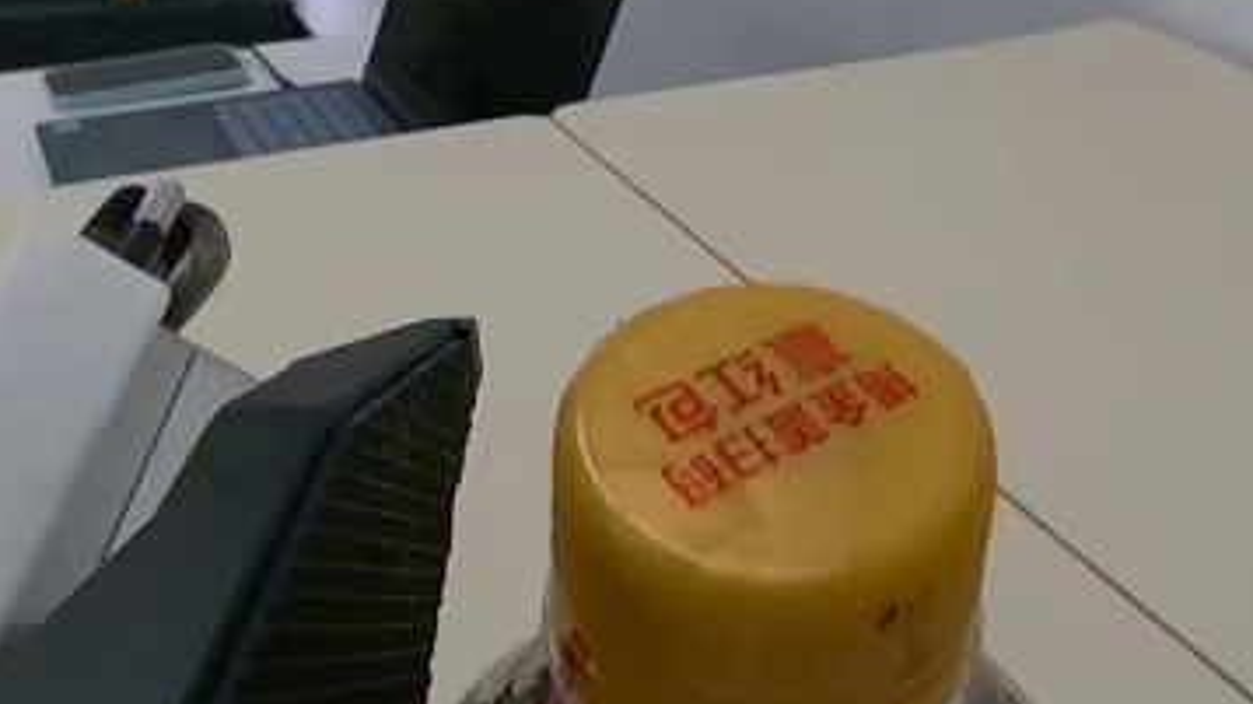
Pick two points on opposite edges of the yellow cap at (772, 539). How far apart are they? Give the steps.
Physical size ~ 2.5 cm
Edge pixels: (556, 533), (986, 545)
Apparent size = sqrt((986 - 556)**2 + (545 - 533)**2) = 430 px
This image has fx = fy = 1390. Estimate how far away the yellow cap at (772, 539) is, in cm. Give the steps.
Depth = focal length * physical size / apparent size = 1390 * 2.5 / 430 = 8.1 cm
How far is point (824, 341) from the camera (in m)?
0.086
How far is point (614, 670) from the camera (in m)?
0.079
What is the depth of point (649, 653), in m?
0.077
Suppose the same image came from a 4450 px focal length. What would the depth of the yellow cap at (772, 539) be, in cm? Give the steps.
Depth = focal length * physical size / apparent size = 4450 * 2.5 / 430 = 25.9 cm
